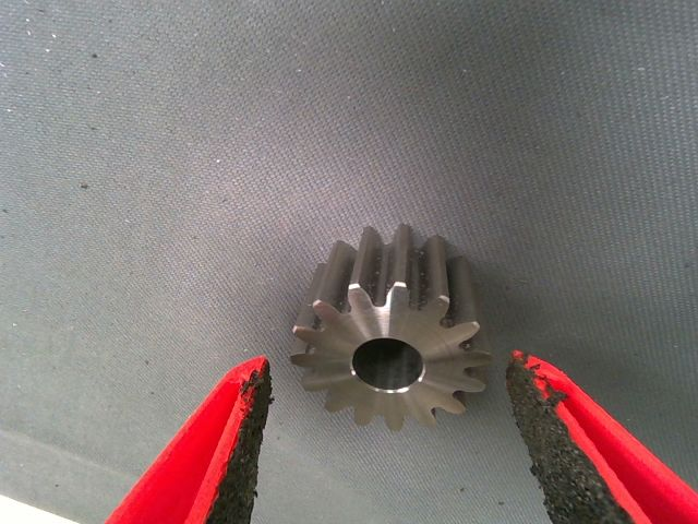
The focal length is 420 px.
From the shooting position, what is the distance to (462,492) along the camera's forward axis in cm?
14.7

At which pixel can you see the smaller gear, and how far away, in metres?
[388,334], 0.081 metres

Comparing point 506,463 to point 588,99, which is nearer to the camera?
point 588,99

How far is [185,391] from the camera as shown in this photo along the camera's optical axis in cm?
13.6

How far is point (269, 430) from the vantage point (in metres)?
0.14

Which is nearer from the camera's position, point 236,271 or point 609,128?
point 609,128

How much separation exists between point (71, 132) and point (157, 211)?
25mm

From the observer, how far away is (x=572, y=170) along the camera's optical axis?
3.35 inches

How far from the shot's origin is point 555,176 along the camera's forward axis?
0.282ft

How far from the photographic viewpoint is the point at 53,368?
0.14m

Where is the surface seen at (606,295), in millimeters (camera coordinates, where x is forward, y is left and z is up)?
(99, -60, -9)

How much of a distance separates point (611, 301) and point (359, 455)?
3.69 inches

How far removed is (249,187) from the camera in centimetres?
9.6

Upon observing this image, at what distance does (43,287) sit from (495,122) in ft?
0.42

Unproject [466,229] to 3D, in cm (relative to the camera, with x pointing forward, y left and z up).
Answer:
(9.5, -2.5, 0.6)

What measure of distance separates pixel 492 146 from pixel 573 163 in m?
0.02

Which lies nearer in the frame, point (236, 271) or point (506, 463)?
point (236, 271)

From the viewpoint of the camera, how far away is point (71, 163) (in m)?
0.10
